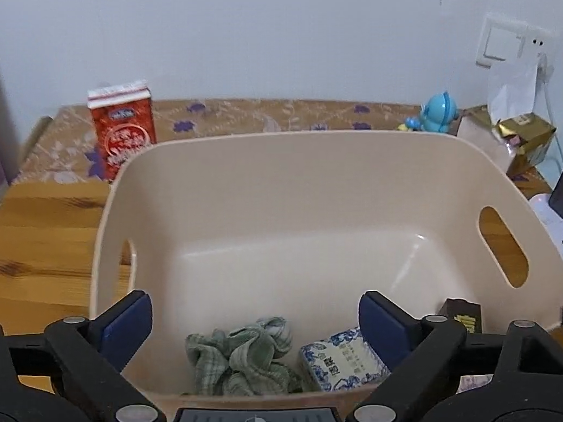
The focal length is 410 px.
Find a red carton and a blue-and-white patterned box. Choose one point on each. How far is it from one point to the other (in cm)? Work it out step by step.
Red carton: pixel (122, 134), depth: about 35.1 cm
Blue-and-white patterned box: pixel (339, 361), depth: about 26.9 cm
Difference across the image: about 25.3 cm
Depth difference = 35.1 - 26.9 = 8.2 cm
Straight-line distance = sqrt(difference across the image^2 + depth difference^2) = sqrt(25.3^2 + 8.2^2) = 26.6 cm
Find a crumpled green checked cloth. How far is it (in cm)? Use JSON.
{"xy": [241, 361], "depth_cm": 25.4}
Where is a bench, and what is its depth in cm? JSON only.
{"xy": [41, 226], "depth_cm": 39.5}
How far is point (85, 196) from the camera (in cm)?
43.2
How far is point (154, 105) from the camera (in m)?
0.59
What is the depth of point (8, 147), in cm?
62.8
